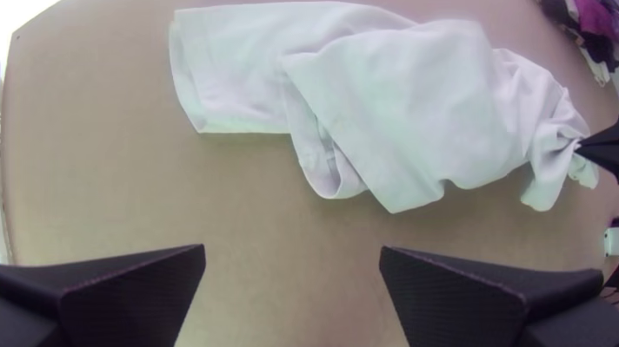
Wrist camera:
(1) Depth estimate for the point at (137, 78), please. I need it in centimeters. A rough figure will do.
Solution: Estimated at 29 cm.
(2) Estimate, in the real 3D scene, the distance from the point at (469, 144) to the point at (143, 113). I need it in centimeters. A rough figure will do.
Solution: The distance is about 33 cm.
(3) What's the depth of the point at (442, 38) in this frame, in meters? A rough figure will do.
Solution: Looks like 0.25 m.
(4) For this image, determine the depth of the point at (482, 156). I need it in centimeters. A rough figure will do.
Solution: Maybe 24 cm.
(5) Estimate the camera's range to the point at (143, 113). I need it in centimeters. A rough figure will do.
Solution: Maybe 28 cm.
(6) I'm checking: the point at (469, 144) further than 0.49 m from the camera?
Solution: No
